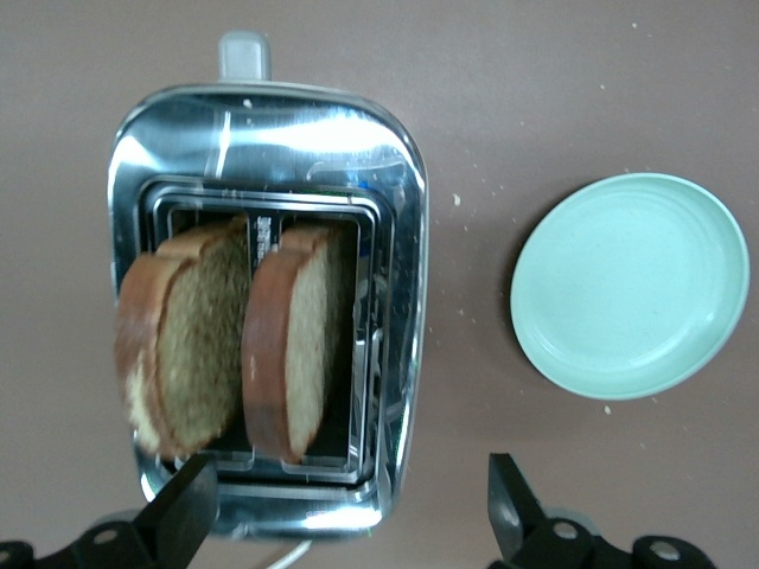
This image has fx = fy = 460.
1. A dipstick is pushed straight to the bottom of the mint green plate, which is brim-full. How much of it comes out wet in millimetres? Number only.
17
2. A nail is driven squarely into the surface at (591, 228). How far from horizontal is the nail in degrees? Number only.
81
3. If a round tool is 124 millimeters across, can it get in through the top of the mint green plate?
Yep
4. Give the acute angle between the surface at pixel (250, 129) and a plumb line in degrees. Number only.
84
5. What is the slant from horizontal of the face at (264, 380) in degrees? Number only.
1
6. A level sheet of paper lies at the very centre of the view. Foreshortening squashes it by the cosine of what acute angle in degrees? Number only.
15
